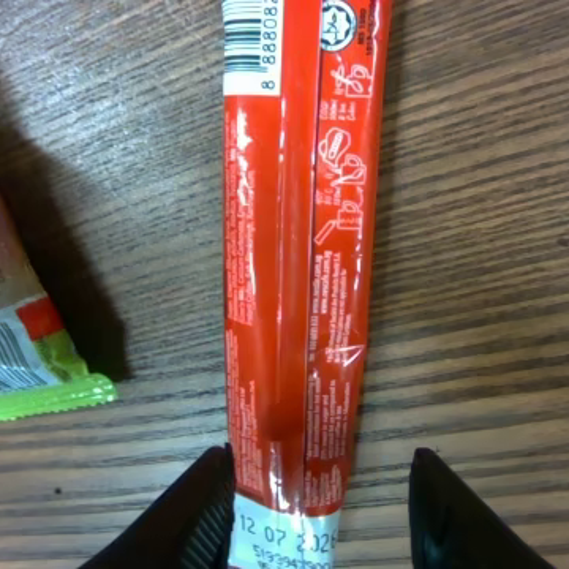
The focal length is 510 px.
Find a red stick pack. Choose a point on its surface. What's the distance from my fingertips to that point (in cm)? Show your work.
Where the fingertips would meet: at (319, 471), depth ≈ 9.5 cm
Red stick pack: at (305, 46), depth ≈ 8.6 cm
Ahead = object depth - fingertip depth = 8.6 - 9.5 = -0.9 cm
Right of the fingertips ≈ -0.2 cm
Down from the fingertips ≈ -7.5 cm
Distance = sqrt(ahead^2 + right^2 + down^2) = sqrt((-0.9)^2 + (-0.2)^2 + (-7.5)^2) = 7.6 cm
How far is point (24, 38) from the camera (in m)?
0.111
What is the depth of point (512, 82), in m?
0.090
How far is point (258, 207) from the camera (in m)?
0.093
